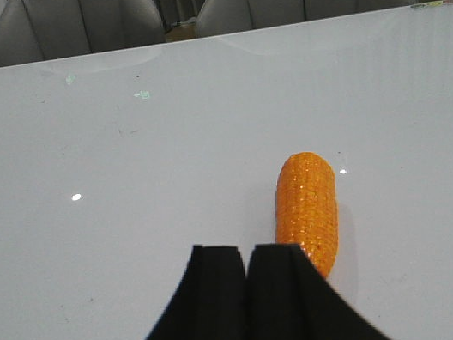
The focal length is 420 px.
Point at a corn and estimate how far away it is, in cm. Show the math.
Position in the image: (306, 211)
Edges: (276, 215), (336, 215)
Size in pixels = 336 - 276 = 60 px
Real size ≈ 4.5 cm
Distance from the camera = focal length × real size / size in pixels = 420 × 4.5 / 60 = 31.5 cm
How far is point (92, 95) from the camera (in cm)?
70.1
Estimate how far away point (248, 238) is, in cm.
35.6
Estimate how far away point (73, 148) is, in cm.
55.3
